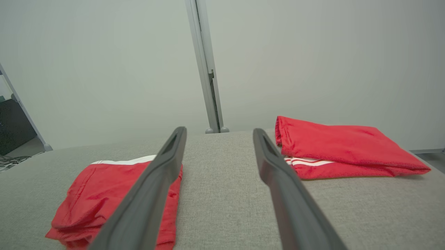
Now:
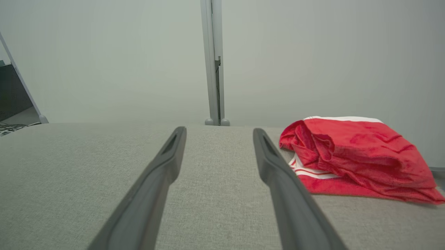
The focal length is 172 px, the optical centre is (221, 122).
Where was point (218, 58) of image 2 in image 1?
[211, 71]
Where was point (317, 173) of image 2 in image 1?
[311, 161]
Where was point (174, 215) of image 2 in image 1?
[187, 212]
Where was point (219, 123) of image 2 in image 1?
[219, 131]
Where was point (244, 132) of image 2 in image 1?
[243, 135]
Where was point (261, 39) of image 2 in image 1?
[248, 50]
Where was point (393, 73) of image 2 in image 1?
[374, 66]
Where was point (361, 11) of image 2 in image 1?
[335, 15]
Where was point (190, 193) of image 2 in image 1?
[199, 192]
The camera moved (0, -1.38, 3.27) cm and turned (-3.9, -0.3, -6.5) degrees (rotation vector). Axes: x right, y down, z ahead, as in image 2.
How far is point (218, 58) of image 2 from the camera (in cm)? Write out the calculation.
In image 1: (211, 71)
Lens distortion: small
With the camera's turn undone = (211, 71) rotated by (3.9, 0.3, 6.5) degrees = (218, 57)
Parallax in y = 57 - 58 = -1 px, too small to triangulate
Estimated depth ≈ 63.9 cm
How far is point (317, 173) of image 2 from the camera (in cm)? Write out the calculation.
In image 1: (311, 161)
Lens distortion: small
With the camera's turn undone = (311, 161) rotated by (3.9, 0.3, 6.5) degrees = (307, 159)
Parallax in y = 159 - 173 = -14 px
Pixels from centre = 159 - 122 = 37 px
Depth = (focal length · move down - pixels from centre · move ahead) / parallax = (172 · (-1.38) - 37 · 3.27) / (-14) = (-237.36 - 120.99) / (-14) = -358.35 / (-14) = 25.6 cm
